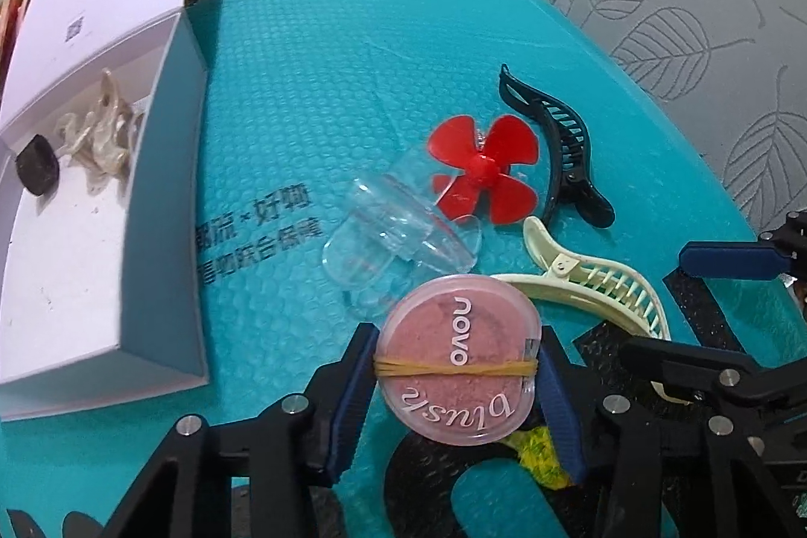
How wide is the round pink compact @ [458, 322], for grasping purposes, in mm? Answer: 40 millimetres
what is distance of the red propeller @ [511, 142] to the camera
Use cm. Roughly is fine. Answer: 15 centimetres
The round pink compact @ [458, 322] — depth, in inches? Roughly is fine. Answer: 4 inches
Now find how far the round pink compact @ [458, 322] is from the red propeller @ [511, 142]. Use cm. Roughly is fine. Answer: 8 centimetres
